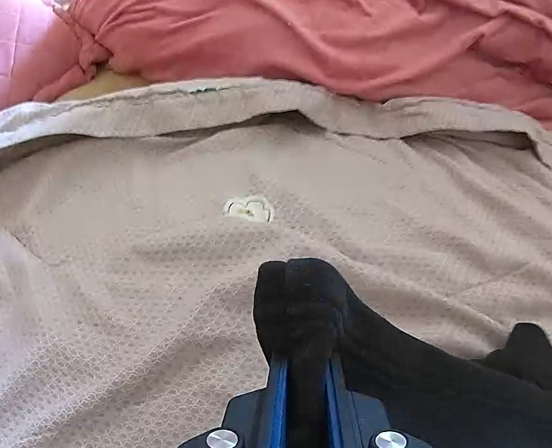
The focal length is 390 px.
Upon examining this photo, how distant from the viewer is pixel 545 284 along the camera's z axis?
0.223 meters

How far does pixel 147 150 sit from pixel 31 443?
230 millimetres

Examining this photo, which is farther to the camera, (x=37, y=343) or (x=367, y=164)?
(x=367, y=164)

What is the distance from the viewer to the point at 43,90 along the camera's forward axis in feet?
1.342

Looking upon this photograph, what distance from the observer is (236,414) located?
0.283 feet

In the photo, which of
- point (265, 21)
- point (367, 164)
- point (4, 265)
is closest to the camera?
point (4, 265)

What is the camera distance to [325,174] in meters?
0.297

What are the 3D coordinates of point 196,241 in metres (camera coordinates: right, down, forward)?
(-0.049, 0.010, 0.237)

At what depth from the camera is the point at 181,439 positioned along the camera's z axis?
0.161 m

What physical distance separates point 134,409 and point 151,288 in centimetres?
7.2

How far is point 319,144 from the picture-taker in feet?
1.077

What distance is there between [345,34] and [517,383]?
31.9cm

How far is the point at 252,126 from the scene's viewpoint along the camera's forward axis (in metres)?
0.325

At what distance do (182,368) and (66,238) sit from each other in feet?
0.426

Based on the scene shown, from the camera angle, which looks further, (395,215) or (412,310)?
(395,215)

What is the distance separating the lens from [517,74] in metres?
0.373

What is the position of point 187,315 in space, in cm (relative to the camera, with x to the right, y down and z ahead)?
(-4.8, 4.8, 20.4)

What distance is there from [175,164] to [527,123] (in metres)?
0.326

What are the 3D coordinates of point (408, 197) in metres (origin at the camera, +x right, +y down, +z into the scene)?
(0.099, -0.022, 0.284)

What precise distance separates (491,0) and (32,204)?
1.567ft

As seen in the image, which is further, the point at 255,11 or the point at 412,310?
the point at 255,11

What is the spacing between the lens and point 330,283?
0.388ft

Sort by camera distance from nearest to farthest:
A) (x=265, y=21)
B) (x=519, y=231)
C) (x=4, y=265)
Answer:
(x=4, y=265), (x=519, y=231), (x=265, y=21)
